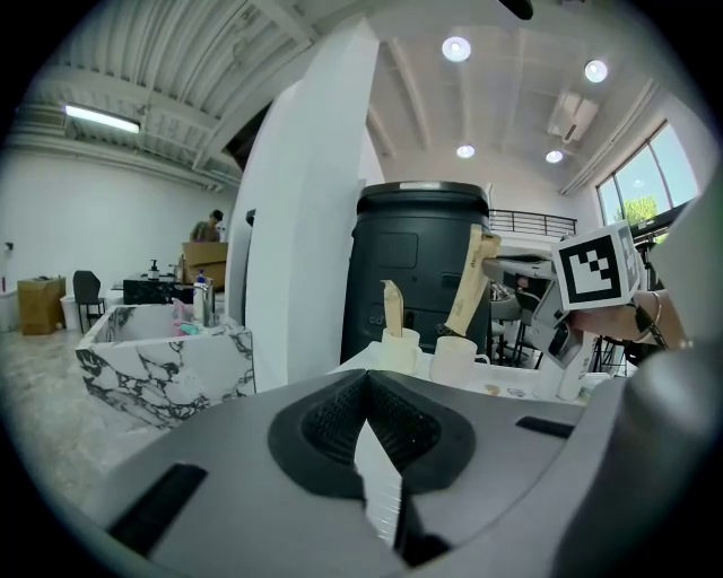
camera to the toothbrush @ x=469, y=282 distance pls
Answer in inches.
=> 10.0
Calculate the distance from the toothbrush @ x=469, y=282 to the spot at pixel x=328, y=346. Answer in inches.
=> 17.1
How far does the spot at pixel x=232, y=172 lie from the point of view of this shot? Answer in inches.
=> 87.7
How far away does the spot at pixel x=520, y=233 sit from the point where this was shot? Answer in inches.
=> 164.9
Which is closer to the camera if you compare the spot at pixel x=410, y=413 and the spot at pixel x=436, y=225?
=> spot at pixel x=410, y=413
